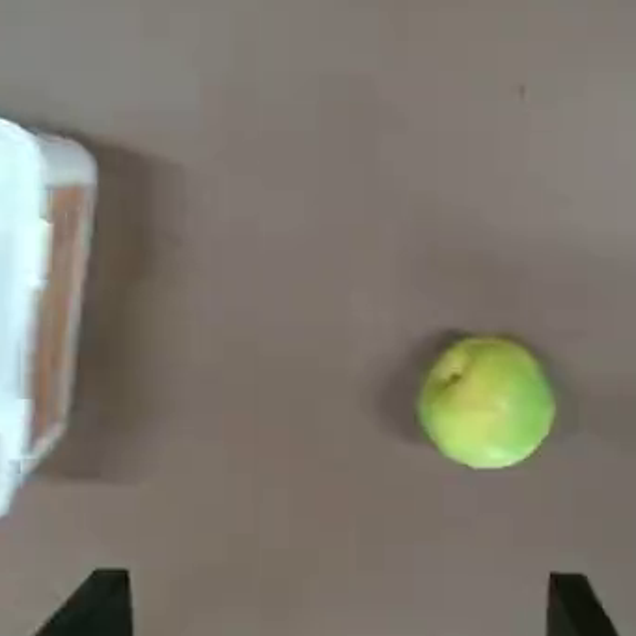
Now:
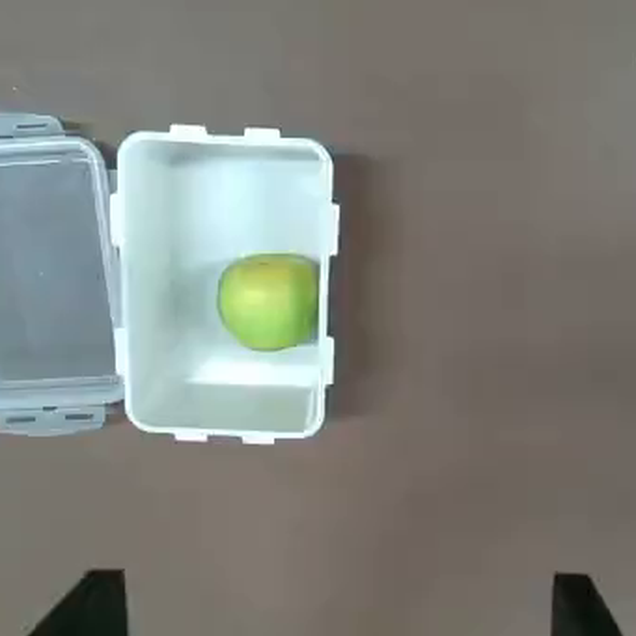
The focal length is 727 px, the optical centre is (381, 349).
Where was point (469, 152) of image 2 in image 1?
[282, 169]
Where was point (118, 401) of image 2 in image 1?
out of view
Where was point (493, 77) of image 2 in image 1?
[325, 77]
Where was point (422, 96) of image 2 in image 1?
[229, 85]
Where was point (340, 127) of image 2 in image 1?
[115, 107]
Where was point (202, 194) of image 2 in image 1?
out of view
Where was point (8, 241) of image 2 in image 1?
out of view
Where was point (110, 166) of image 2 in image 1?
out of view
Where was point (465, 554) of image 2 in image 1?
out of view
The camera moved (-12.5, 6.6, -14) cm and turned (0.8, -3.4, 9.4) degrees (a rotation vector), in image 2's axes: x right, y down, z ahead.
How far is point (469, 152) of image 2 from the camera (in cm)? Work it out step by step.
Match in image 1: (282, 169)
Lens distortion: small
With the camera's turn undone = (282, 169) rotated by (-0.8, 3.4, -9.4) degrees = (299, 196)
Disparity in x = 299 − 469 = -170 px
Pixels from centre = 299 − 381 = -82 px
Depth = (focal length × move right − pixels from centre × move ahead) ÷ disparity = (727 × (-12.5) − (-82) × (-14)) ÷ (-170) = (-9087.5 − 1148) ÷ (-170) = -10235.5 ÷ (-170) = 60.2 cm
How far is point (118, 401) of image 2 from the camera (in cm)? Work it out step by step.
Match in image 1: out of view, so can't triangulate
Depth by eye ≈ 64.6 cm
